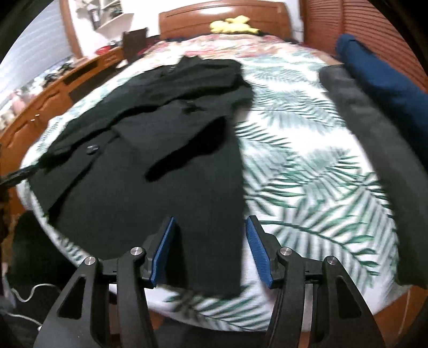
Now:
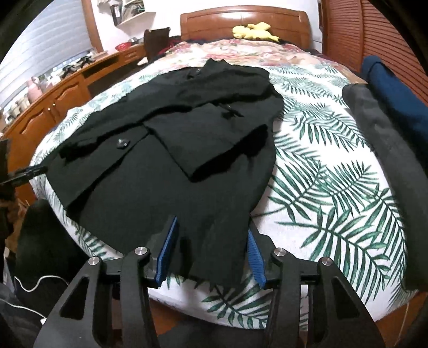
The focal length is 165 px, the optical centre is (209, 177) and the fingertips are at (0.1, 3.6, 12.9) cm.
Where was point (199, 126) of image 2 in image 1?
[160, 124]
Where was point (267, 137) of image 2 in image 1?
[226, 129]
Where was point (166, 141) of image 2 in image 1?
[129, 143]
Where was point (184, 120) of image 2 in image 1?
[148, 119]
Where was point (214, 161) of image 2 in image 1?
[170, 159]
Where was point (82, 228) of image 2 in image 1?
[62, 234]
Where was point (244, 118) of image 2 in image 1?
[202, 111]
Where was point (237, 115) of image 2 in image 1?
[199, 109]
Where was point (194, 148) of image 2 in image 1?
[152, 147]
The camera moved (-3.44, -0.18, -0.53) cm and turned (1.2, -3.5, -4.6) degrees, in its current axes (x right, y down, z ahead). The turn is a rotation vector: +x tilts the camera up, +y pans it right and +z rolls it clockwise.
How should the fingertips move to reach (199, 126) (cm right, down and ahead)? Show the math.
Same point in image 1: (160, 124)
Lens distortion: too large to triangulate
Depth by eye ≈ 21.2 cm
Right of the camera ≈ -1.3 cm
Down from the camera ≈ -6.8 cm
Offset = (right, down, depth) - fingertips = (-1.3, -6.8, 21.2) - (0.1, 3.6, 12.9) = (-1.4, -10.4, 8.3) cm
Between the fingers? no
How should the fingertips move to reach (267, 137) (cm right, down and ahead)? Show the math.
Same point in image 1: (226, 129)
Lens distortion: too large to triangulate
Depth by eye ≈ 18.7 cm
Right of the camera ≈ 7.0 cm
Down from the camera ≈ -4.8 cm
Offset = (right, down, depth) - fingertips = (7.0, -4.8, 18.7) - (0.1, 3.6, 12.9) = (6.9, -8.4, 5.8) cm
Between the fingers? no
